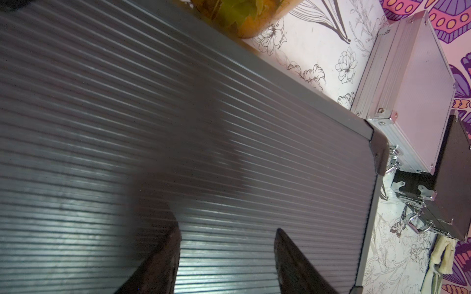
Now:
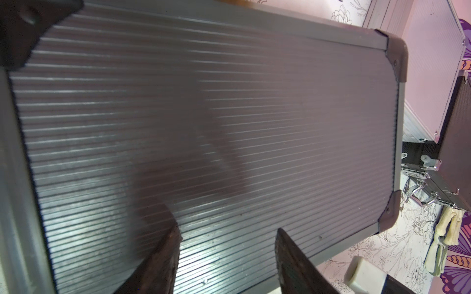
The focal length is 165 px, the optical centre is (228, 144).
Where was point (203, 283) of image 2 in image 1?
out of view
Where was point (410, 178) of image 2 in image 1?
[407, 205]
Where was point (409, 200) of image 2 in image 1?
[406, 227]
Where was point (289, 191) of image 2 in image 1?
[312, 217]
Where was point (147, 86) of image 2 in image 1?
[210, 126]
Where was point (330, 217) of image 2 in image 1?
[344, 243]
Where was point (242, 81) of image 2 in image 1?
[280, 121]
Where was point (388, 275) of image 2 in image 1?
out of view
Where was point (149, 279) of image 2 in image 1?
on the gripper
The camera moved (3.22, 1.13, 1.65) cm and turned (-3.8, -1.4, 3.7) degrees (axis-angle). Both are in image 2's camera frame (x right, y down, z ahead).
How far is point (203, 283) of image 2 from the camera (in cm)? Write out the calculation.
Same point in image 1: out of view, so can't triangulate
Depth by eye ≈ 10.8 cm
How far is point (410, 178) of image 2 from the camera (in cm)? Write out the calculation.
Same point in image 1: (407, 205)
Lens distortion: small
Corrected for the turn = (407, 205) rotated by (3.8, 1.4, -3.7) degrees = (416, 183)
Shift in x = 416 − 410 = 6 px, too small to triangulate
Depth by eye ≈ 38.9 cm
